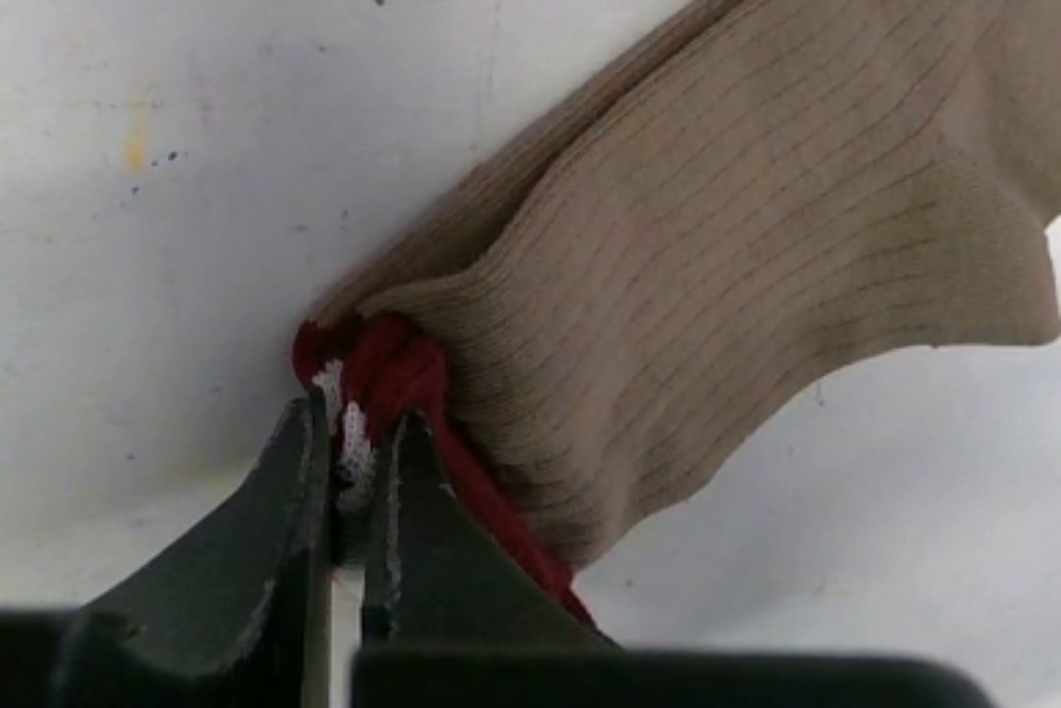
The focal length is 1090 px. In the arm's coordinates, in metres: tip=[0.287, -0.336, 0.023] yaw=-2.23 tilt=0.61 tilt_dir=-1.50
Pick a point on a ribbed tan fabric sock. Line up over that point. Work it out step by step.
Ribbed tan fabric sock: pixel (816, 181)
Going straight down, the gripper lands at: (331, 383)
Offset right in the picture ~ 0.081 m
Offset up in the picture ~ 0.021 m
Picture right, in the arm's axes = (cos(yaw), sin(yaw)) = (cos(-2.23), sin(-2.23)) = (-0.612, -0.790)
Picture up, in the arm's axes = (-sin(yaw), cos(yaw)) = (0.790, -0.612)
Move = offset right * picture right + offset up * picture up = 0.081 * (-0.612, -0.790) + 0.021 * (0.790, -0.612) = (-0.033, -0.077) m
New position = tip + move = (0.287, -0.336) + (-0.033, -0.077) = (0.254, -0.413) m
Distance to move = sqrt((-0.033)**2 + (-0.077)**2) = 0.084 m
Lined up before the move (within 0.02 m)? 0.084 >= 0.02, so no
